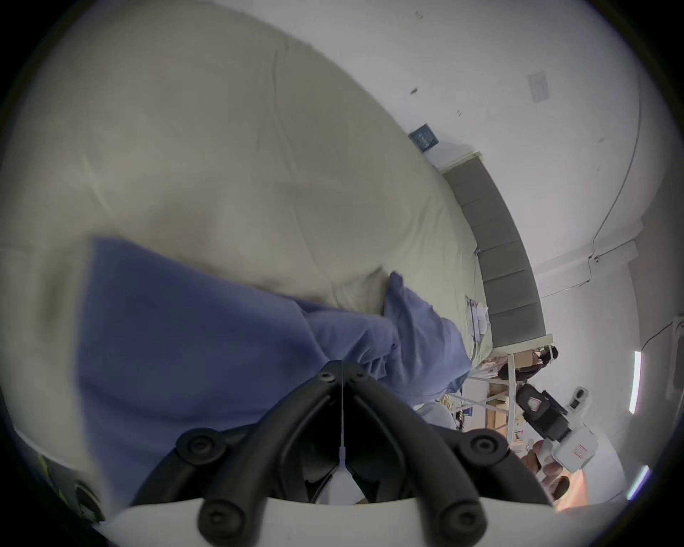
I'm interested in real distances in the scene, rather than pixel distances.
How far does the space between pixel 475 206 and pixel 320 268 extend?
120.4cm

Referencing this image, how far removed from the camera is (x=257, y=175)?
19.5cm

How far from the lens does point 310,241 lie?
0.737 ft

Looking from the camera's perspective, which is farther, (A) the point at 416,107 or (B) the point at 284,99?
(A) the point at 416,107

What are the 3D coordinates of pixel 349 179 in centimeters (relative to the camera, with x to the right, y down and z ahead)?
(1.3, -16.8, 33.2)

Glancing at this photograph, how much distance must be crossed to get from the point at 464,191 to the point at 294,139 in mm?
1212

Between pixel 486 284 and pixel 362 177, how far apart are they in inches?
35.84

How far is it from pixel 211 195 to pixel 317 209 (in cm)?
13.3

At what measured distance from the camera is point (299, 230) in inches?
8.61

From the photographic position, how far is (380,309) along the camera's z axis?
0.285m

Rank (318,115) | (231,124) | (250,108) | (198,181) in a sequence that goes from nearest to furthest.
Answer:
(198,181) → (231,124) → (250,108) → (318,115)

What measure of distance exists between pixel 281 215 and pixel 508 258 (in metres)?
1.135

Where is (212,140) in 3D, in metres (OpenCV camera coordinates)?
(-0.140, -0.145, 0.158)

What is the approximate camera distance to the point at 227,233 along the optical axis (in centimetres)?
15.6

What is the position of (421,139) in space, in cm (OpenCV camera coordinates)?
(49.1, -83.8, 101.3)

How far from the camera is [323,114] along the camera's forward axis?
14.23 inches

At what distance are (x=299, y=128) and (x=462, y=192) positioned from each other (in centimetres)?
118.3

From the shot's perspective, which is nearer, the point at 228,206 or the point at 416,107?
the point at 228,206

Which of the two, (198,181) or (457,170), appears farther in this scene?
(457,170)

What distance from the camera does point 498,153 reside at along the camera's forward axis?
1.005 m

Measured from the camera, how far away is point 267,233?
0.614 ft

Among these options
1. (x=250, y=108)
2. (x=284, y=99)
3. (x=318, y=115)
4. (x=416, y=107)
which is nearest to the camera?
(x=250, y=108)

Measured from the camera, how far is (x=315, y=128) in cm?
31.5
